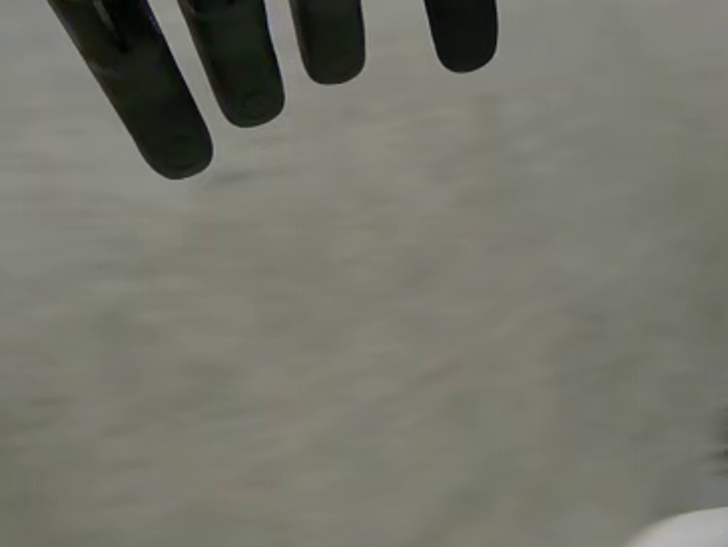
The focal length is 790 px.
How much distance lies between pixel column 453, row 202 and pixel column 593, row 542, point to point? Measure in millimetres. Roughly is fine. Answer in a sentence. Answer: The 3D distance between pixel column 453, row 202 and pixel column 593, row 542 comes to 436 mm.
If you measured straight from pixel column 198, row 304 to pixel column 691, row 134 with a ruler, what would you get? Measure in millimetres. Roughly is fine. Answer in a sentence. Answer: distance from pixel column 198, row 304 to pixel column 691, row 134 is roughly 917 mm
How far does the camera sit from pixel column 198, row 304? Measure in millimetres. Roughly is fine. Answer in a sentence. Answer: From where the picture was taken, pixel column 198, row 304 is about 739 mm away.
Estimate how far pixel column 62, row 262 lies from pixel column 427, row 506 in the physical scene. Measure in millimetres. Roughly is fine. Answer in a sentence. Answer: The real-world distance between pixel column 427, row 506 and pixel column 62, row 262 is approximately 408 mm.
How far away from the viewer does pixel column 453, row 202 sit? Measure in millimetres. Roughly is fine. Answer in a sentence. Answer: From the viewpoint of this photo, pixel column 453, row 202 is 945 mm away.
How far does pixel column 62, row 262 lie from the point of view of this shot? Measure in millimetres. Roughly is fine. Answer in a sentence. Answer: The range from the camera to pixel column 62, row 262 is 693 mm.
